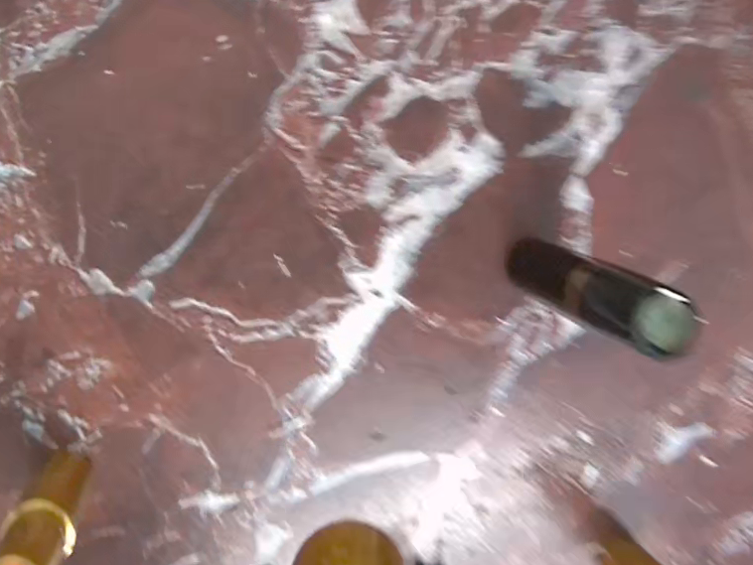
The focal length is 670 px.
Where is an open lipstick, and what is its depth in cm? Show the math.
Location: (29, 539)
Edges: (5, 519), (70, 553)
Span in pixels = √((70 - 5)² + (553 - 519)²) = 73 px
Actual span ≈ 2.0 cm
Depth = focal length · actual span / span in pixels = 670 · 2.0 / 73 = 18.4 cm
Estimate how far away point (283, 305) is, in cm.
23.4
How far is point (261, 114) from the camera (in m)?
0.227
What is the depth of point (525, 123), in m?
0.243
